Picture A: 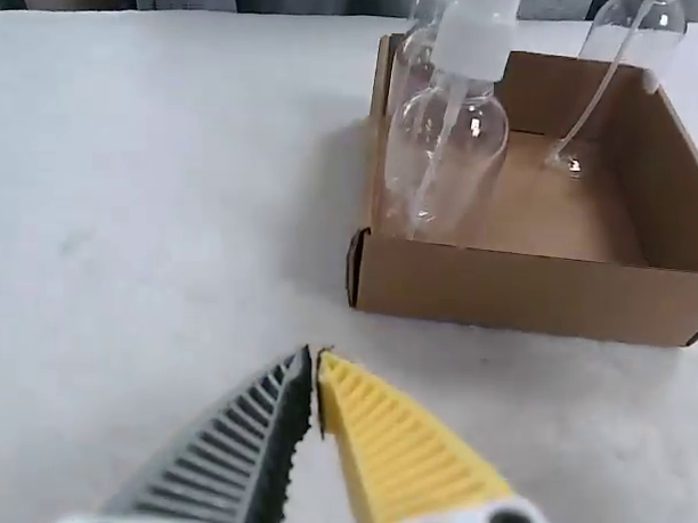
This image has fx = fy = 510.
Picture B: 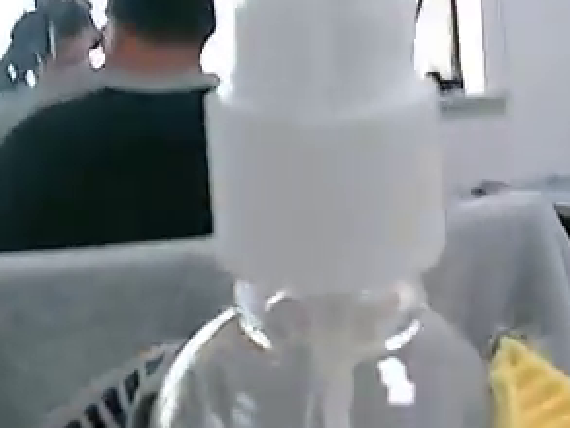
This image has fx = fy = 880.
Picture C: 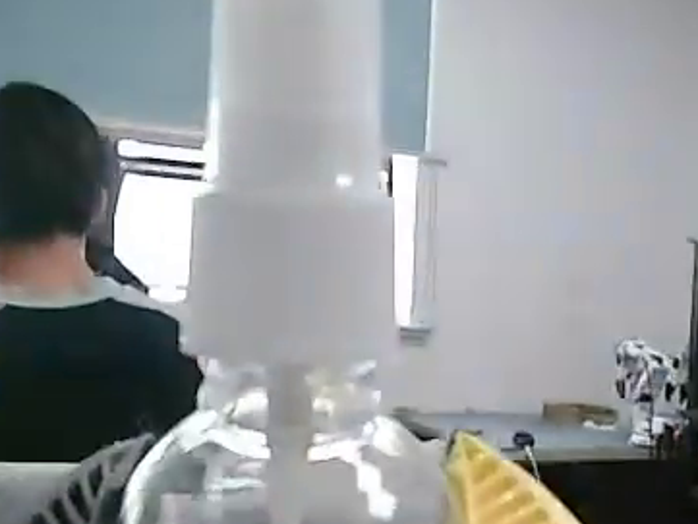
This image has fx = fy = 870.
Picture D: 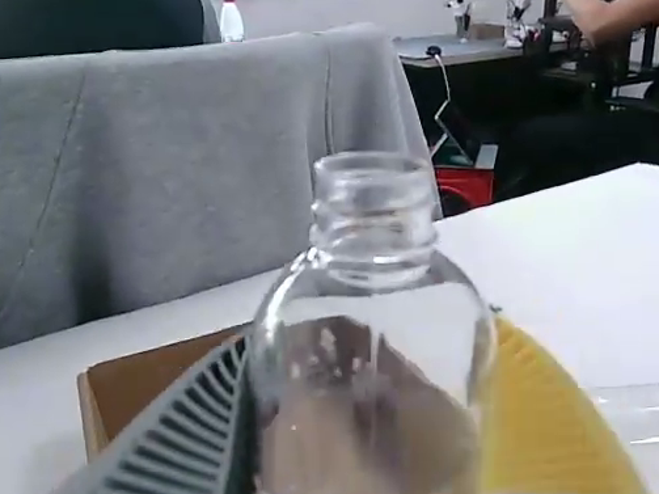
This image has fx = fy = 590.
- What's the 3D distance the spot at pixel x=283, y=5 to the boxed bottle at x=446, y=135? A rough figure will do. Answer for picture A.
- roughly 366 millimetres
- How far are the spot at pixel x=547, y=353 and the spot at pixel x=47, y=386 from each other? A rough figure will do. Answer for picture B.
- roughly 340 millimetres
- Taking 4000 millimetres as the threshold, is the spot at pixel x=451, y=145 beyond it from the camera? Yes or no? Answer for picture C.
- no
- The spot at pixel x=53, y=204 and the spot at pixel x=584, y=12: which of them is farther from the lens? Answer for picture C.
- the spot at pixel x=584, y=12
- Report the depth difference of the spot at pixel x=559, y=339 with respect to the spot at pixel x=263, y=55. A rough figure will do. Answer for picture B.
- roughly 509 millimetres
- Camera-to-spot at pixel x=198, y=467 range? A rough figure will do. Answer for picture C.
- roughly 101 millimetres
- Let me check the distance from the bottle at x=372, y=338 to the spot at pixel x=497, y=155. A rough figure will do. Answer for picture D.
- roughly 1762 millimetres
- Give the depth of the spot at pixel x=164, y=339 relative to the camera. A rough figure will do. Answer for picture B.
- roughly 521 millimetres
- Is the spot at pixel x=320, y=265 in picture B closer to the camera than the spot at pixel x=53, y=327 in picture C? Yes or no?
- yes
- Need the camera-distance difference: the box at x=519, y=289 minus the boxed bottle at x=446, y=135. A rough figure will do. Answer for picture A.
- roughly 46 millimetres
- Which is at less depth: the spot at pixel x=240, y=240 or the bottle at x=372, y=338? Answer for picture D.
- the bottle at x=372, y=338
